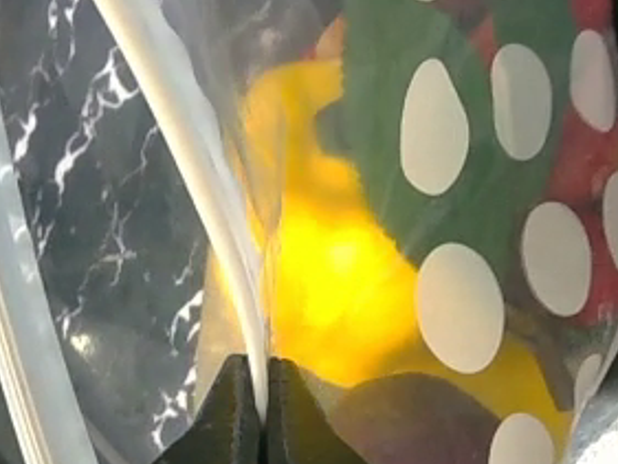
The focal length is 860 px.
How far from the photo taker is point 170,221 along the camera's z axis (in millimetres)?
414

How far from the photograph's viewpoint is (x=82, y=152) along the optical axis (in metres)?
0.435

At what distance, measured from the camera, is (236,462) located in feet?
0.312

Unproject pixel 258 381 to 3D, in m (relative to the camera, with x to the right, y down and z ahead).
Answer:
(-0.008, 0.022, 0.127)

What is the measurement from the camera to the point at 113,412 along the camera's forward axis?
442 mm

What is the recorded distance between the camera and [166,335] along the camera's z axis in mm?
420

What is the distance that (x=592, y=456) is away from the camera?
324 millimetres

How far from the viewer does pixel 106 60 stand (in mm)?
419

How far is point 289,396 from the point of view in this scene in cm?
12.1

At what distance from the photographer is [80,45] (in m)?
0.425
